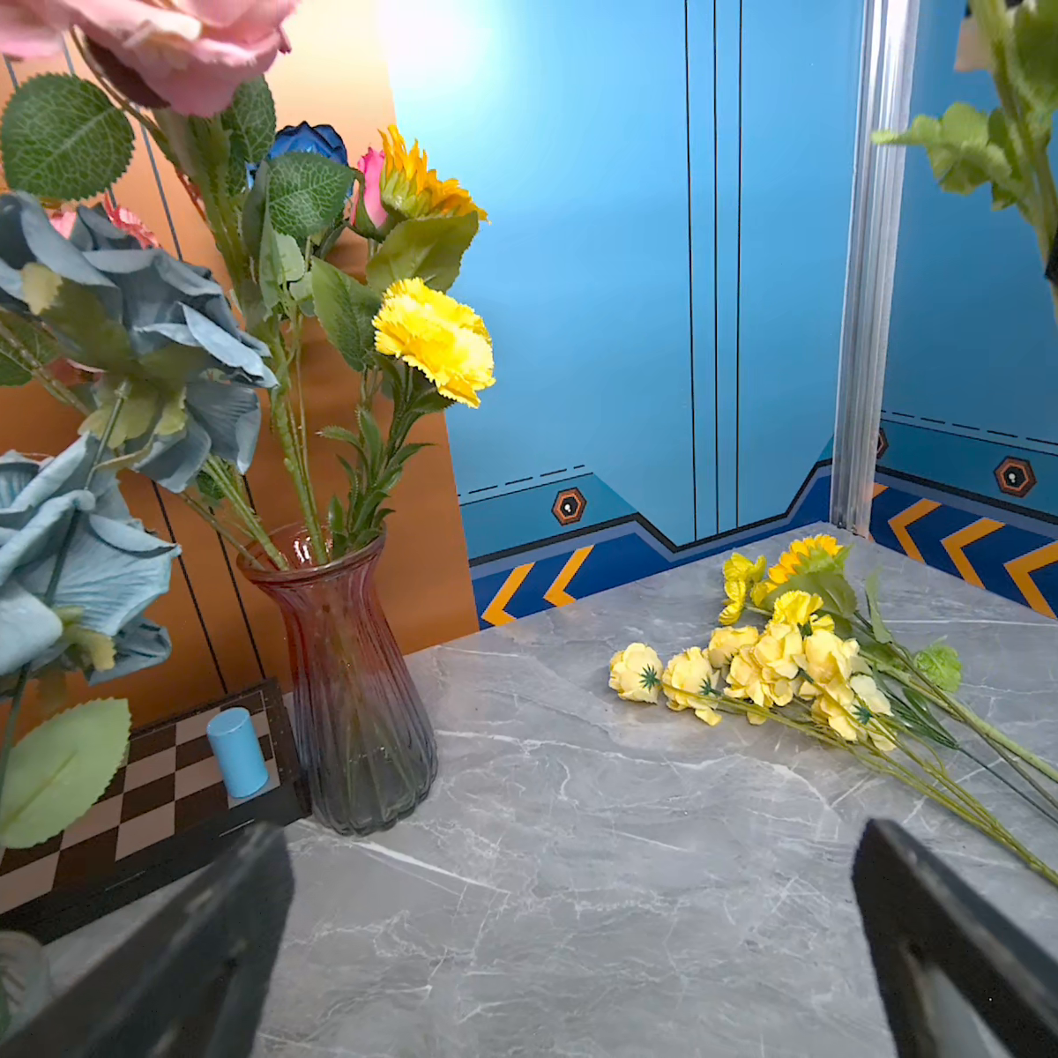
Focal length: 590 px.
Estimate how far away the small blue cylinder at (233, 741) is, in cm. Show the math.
Physical span ≈ 6.7 cm
Edge pixels: (224, 710), (251, 796)
Apparent span = sqrt((251 - 224)^2 + (796 - 710)^2) = 90 px
Distance = focal length * physical span / apparent span = 590 * 6.7 / 90 = 43.9 cm
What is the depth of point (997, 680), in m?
0.544
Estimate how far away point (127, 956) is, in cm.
6.6
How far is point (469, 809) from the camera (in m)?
0.470
